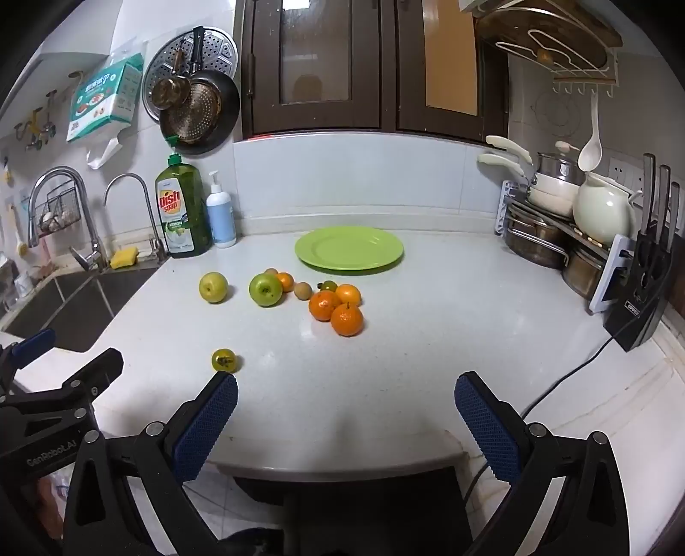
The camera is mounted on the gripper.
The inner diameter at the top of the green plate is 19.5 centimeters.
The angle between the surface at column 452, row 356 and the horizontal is 0°.
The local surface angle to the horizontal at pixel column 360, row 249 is 2°.
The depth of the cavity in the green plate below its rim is 1.6 centimeters.
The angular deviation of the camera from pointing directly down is 60°.
